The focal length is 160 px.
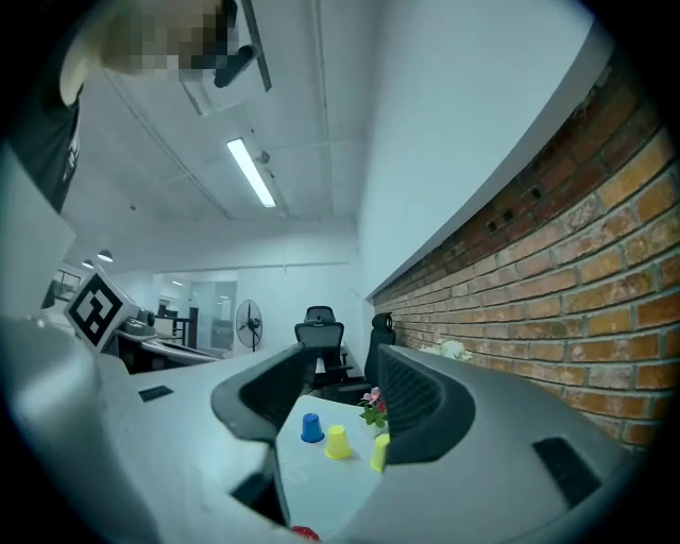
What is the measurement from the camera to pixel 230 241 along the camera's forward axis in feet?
10.60

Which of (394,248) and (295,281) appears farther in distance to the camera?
(295,281)

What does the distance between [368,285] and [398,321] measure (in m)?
0.87

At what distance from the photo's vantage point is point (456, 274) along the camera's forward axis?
2.126ft

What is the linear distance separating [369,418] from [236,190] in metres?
3.64

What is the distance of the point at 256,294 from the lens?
289.1cm

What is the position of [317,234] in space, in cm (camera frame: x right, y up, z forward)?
(-47.8, 71.4, 322.8)

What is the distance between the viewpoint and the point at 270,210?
10.788 ft

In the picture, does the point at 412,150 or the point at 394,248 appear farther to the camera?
the point at 394,248

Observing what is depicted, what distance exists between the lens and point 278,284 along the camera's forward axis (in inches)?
115.91

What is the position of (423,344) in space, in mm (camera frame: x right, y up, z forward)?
(553, -505, 945)

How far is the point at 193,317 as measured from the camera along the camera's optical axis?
2827 millimetres

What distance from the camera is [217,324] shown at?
284.5 centimetres

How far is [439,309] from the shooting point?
78.9 centimetres

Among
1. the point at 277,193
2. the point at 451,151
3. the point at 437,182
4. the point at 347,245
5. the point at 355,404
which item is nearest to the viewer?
the point at 451,151

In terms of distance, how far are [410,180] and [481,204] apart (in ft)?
1.42

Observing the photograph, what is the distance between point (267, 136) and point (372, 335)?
2.75 m

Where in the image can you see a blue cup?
(311,427)
